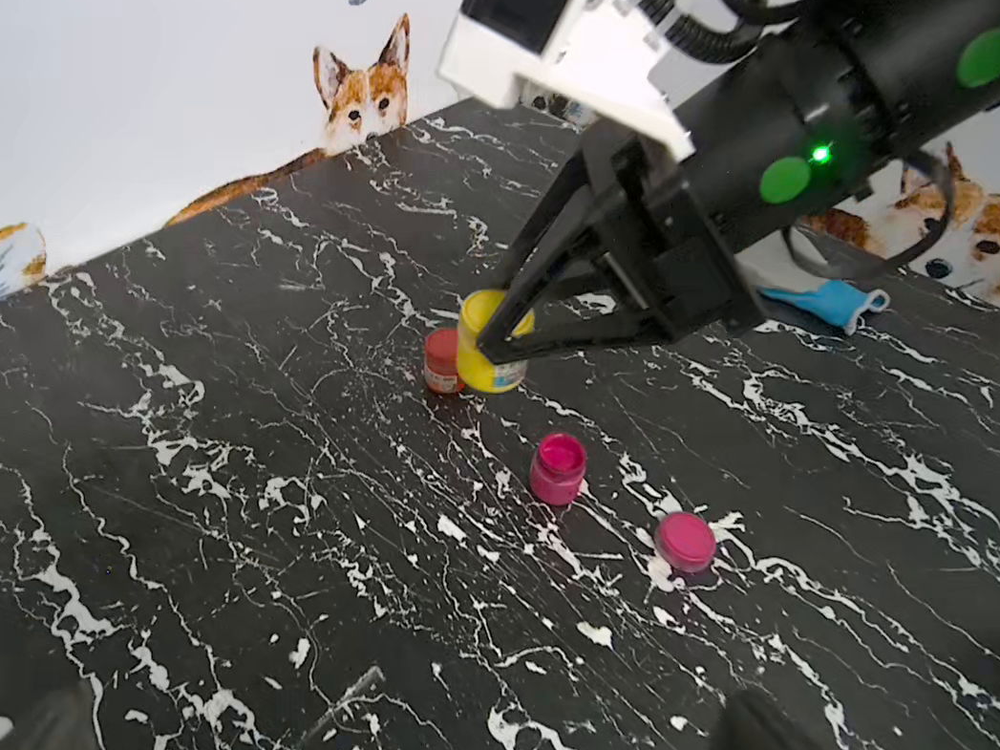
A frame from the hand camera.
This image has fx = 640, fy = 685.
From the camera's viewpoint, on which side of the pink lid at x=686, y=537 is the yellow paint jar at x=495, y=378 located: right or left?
Left.

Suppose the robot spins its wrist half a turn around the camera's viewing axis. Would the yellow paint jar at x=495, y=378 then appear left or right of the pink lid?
Right.

